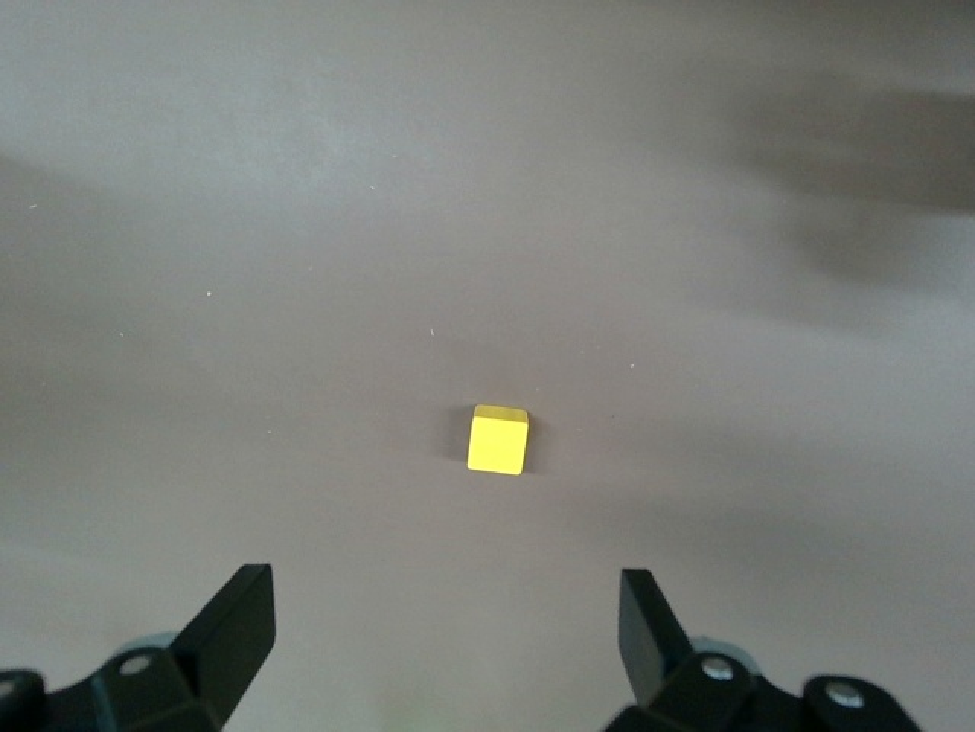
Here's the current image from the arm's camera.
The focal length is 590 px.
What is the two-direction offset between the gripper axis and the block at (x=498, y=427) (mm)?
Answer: 21 mm to the right, 34 mm down
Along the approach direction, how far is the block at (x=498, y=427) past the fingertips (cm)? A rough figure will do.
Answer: 36 cm
